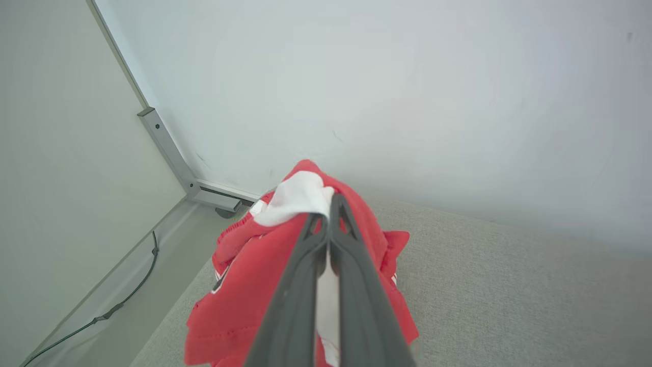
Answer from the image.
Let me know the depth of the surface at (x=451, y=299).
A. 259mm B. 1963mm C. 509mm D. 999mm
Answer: A. 259mm
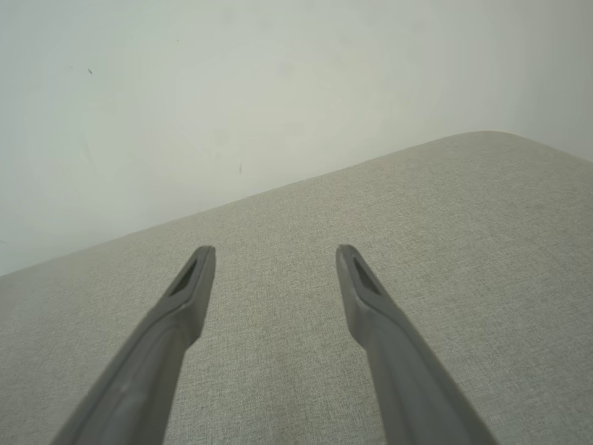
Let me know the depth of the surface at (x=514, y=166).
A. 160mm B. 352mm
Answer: B. 352mm
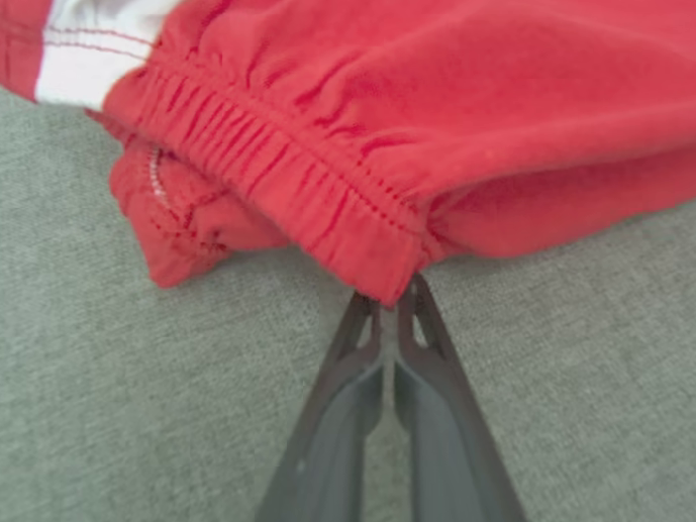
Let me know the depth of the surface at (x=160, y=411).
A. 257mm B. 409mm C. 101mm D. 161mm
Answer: C. 101mm
